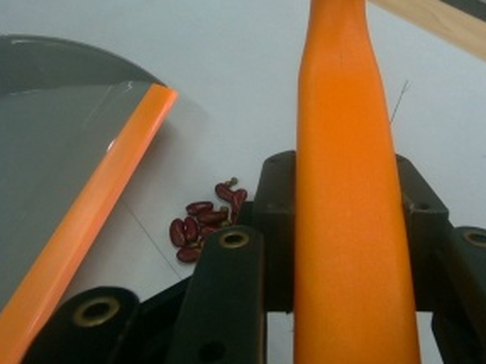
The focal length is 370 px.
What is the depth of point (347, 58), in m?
0.104
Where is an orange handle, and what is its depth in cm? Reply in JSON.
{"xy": [354, 310], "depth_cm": 6.6}
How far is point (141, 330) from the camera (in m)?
0.061
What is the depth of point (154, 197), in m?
0.221
